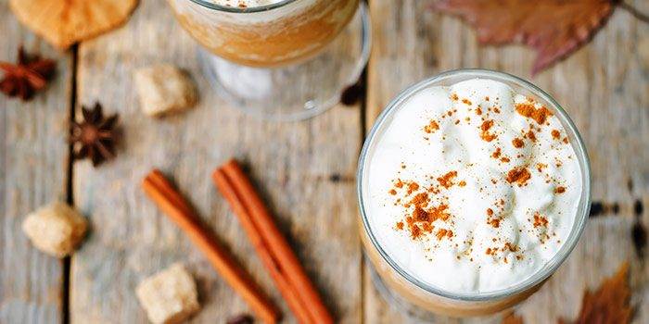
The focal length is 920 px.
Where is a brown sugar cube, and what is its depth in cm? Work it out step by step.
Pixel: (56, 229)
Edges: (22, 227), (85, 230)
Size in the image = √((85 − 22)² + (230 − 227)²) = 63 px
True size ≈ 2.7 cm
Depth = focal length × true size / size in the image = 920 × 2.7 / 63 = 39.4 cm
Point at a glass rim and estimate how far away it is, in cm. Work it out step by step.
Pixel: (580, 207)
Edges: (378, 118), (577, 243)
Size in the image = √((577 − 378)² + (243 − 118)²) = 235 px
True size ≈ 7.8 cm
Depth = focal length × true size / size in the image = 920 × 7.8 / 235 = 30.5 cm
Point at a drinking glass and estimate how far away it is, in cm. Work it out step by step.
Pixel: (439, 297)
Edges: (418, 317), (526, 82)
Size in the image = √((526 − 418)² + (317 − 82)²) = 259 px
True size ≈ 9.1 cm
Depth = focal length × true size / size in the image = 920 × 9.1 / 259 = 32.3 cm
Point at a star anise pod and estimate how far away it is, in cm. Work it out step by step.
Pixel: (94, 136)
Edges: (93, 165), (97, 103)
Size in the image = √((97 − 93)² + (165 − 103)²) = 62 px
True size ≈ 2.8 cm
Depth = focal length × true size / size in the image = 920 × 2.8 / 62 = 41.5 cm
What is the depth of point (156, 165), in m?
0.41
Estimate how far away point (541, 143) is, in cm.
31.2
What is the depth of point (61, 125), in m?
0.42
